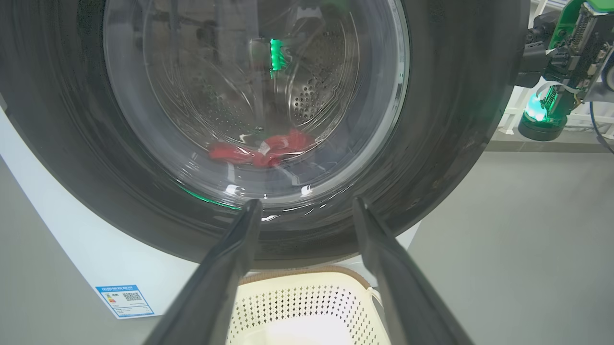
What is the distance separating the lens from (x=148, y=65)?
257mm

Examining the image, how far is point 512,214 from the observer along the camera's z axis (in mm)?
836

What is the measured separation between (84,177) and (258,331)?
41.1 cm

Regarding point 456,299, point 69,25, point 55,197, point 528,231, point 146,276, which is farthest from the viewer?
point 528,231

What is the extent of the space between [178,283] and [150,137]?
0.884 ft

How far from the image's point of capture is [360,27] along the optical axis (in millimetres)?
269

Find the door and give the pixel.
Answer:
(455, 143)

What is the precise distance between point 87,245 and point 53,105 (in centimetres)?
22.3

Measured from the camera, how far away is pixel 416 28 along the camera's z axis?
0.768ft

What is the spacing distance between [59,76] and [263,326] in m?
0.50

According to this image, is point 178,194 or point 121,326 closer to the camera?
point 178,194

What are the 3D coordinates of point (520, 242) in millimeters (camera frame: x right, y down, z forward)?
(685, 240, 724)

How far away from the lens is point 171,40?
0.26 metres

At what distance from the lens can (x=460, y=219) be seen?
796 mm

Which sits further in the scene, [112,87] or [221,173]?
[221,173]

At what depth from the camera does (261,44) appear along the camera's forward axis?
0.29m

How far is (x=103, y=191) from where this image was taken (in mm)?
244

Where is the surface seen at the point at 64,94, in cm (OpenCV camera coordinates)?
(-22.5, -6.9, 20.3)
